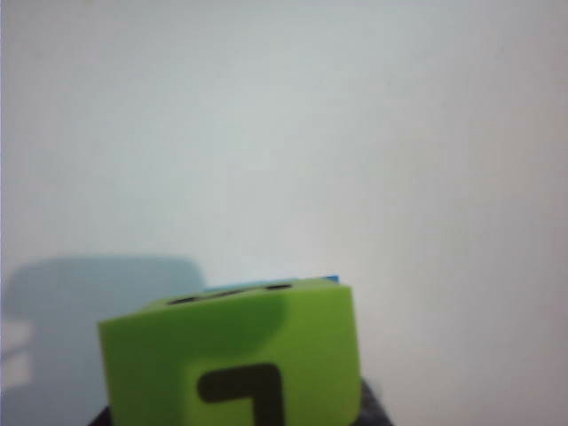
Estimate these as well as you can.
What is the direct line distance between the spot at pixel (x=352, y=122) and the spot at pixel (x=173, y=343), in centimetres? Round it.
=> As the crow flies, the spot at pixel (x=352, y=122) to the spot at pixel (x=173, y=343) is 17 centimetres.
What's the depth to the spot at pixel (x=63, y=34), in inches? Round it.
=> The range from the camera to the spot at pixel (x=63, y=34) is 8 inches.
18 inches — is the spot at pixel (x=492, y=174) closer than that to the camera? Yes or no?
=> yes
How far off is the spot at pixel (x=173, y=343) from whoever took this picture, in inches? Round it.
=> In this image, the depth of the spot at pixel (x=173, y=343) is roughly 3 inches.
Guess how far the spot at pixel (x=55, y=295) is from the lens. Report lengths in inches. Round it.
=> The depth of the spot at pixel (x=55, y=295) is 7 inches.
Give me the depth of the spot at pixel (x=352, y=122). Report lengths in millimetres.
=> From the lens, the spot at pixel (x=352, y=122) is about 222 millimetres away.
